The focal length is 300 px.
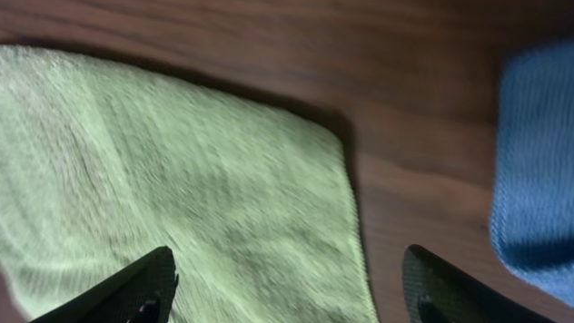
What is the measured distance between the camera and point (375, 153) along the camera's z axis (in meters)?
0.140

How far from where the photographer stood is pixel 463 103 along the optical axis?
0.124 meters

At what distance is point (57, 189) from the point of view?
0.676 feet

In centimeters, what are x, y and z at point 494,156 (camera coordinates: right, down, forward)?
(8.9, -0.2, 12.6)

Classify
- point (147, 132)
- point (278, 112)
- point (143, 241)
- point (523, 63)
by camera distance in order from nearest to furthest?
1. point (523, 63)
2. point (278, 112)
3. point (147, 132)
4. point (143, 241)

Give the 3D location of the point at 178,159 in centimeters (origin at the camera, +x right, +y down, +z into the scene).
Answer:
(-6.3, -0.1, 17.1)

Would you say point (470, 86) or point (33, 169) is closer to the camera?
point (470, 86)

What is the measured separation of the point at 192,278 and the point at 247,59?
145 mm

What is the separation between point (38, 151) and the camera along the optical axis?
201 mm

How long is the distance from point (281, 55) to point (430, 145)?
80 mm

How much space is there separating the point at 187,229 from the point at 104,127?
8.0 centimetres

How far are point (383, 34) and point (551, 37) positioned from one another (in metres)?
0.060

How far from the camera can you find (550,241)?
12.3cm

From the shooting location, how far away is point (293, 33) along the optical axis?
0.134 meters

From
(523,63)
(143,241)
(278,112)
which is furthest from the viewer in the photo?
(143,241)

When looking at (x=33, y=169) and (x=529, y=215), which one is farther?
(x=33, y=169)

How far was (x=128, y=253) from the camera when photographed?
0.659 ft

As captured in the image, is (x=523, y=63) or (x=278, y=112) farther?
(x=278, y=112)

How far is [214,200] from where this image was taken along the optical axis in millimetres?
172

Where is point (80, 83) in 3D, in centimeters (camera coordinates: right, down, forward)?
(-12.4, -4.7, 17.4)

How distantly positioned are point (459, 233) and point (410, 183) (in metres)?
0.034

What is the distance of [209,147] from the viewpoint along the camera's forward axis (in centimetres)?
16.3

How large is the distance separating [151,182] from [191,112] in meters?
0.055
